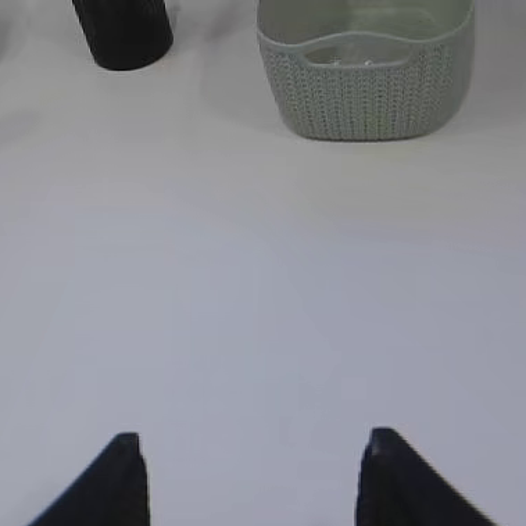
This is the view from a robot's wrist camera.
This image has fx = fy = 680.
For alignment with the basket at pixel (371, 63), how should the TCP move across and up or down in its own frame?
8.8 cm right, then 3.3 cm up.

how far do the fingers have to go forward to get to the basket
37.5 cm.

